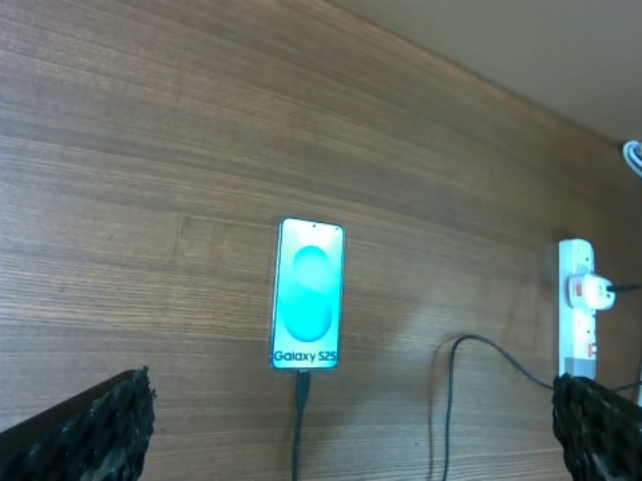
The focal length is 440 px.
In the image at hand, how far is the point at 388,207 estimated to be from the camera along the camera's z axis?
500 millimetres

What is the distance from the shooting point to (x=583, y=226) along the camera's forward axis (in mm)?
667

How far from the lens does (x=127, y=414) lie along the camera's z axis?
0.299 ft

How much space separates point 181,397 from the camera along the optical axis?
14.80 inches

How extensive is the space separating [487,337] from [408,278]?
0.472 ft

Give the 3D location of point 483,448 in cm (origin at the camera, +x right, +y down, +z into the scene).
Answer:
(19.8, 25.3, 50.7)

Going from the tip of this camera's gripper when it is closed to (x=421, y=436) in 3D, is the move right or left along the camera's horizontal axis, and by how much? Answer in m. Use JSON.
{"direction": "right", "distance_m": 0.105}

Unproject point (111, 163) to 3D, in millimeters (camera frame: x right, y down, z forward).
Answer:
(-175, -65, 382)

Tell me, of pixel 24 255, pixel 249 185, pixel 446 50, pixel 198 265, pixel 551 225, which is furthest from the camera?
pixel 551 225

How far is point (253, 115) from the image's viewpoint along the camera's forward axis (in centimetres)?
44.5

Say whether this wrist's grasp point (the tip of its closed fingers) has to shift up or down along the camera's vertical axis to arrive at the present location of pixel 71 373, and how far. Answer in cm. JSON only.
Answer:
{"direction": "down", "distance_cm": 6.7}

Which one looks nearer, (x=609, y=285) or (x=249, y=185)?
(x=249, y=185)

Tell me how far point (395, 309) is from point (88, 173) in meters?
0.323

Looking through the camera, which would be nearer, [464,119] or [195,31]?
[195,31]

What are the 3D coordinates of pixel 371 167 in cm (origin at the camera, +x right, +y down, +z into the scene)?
(5.9, -8.4, 49.8)

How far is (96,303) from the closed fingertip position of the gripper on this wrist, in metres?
0.325

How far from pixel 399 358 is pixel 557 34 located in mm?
442

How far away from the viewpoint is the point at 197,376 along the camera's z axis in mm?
384

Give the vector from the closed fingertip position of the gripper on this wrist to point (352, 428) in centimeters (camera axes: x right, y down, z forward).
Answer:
(2.5, 15.7, 34.3)

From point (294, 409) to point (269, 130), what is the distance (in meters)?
0.278

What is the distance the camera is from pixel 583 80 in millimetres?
593

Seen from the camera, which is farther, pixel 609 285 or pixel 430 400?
pixel 609 285

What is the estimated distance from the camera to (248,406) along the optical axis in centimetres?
39.8

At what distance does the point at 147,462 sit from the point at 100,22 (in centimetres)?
37.6

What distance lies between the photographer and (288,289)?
425 millimetres

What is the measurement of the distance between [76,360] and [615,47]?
26.74 inches

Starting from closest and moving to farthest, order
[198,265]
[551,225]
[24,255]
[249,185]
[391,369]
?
[24,255] < [198,265] < [249,185] < [391,369] < [551,225]
